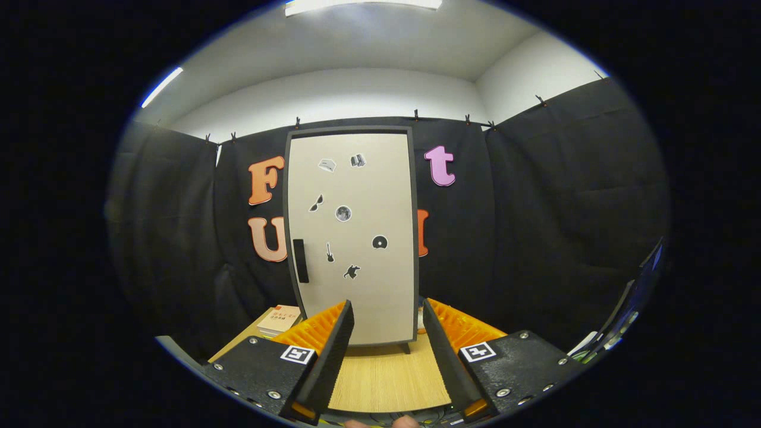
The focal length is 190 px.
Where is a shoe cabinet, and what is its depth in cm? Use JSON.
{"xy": [352, 235], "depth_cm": 53.5}
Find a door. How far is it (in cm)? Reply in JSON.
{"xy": [362, 196], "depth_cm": 53.3}
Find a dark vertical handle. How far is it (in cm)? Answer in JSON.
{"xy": [301, 260], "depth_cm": 50.0}
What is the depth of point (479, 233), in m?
1.112
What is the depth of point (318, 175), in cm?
51.3
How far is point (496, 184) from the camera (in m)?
1.068
